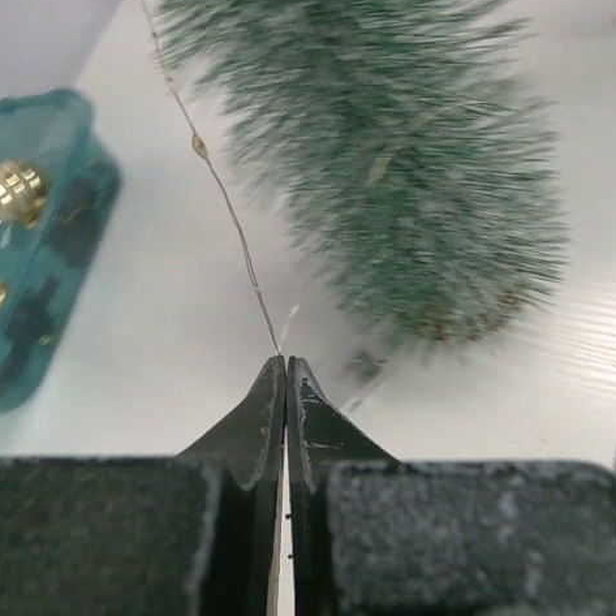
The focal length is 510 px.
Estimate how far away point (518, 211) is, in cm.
24.5
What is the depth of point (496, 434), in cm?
31.2
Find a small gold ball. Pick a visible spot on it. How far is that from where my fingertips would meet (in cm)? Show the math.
Where the fingertips would meet: at (287, 368), depth ~ 14.9 cm
Small gold ball: at (12, 186), depth ~ 54.7 cm
Forward = object depth - fingertip depth = 54.7 - 14.9 = 39.8 cm
Right of the fingertips ~ -30.3 cm
Down from the fingertips ~ -14.8 cm
Distance = sqrt(forward**2 + right**2 + down**2) = sqrt(39.8**2 + (-30.3)**2 + (-14.8)**2) = 52.2 cm
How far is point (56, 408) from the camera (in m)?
0.483
